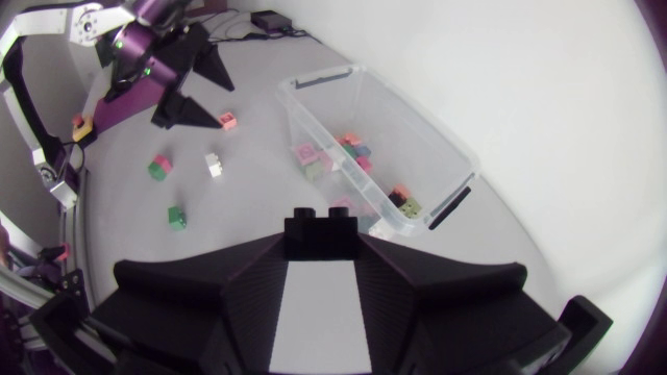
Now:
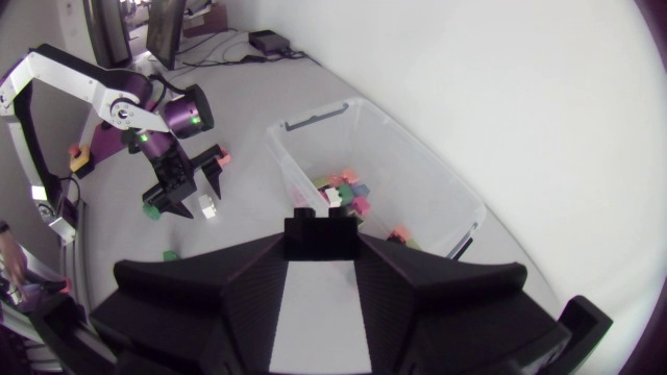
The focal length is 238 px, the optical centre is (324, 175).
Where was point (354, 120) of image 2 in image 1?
[357, 86]
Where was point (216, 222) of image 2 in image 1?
[222, 180]
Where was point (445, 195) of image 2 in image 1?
[442, 151]
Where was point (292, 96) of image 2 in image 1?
[295, 69]
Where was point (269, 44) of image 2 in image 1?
[271, 22]
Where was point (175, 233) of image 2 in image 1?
[181, 192]
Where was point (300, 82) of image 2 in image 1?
[302, 57]
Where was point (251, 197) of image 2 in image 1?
[257, 157]
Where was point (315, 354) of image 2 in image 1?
[320, 308]
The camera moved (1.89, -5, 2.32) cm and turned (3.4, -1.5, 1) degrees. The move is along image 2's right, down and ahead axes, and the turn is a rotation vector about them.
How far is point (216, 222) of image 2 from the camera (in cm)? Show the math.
In image 1: (222, 180)
Lens distortion: too large to triangulate
Estimated depth ≈ 40.8 cm
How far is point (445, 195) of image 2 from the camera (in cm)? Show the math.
In image 1: (442, 151)
Lens distortion: too large to triangulate
Estimated depth ≈ 31.1 cm
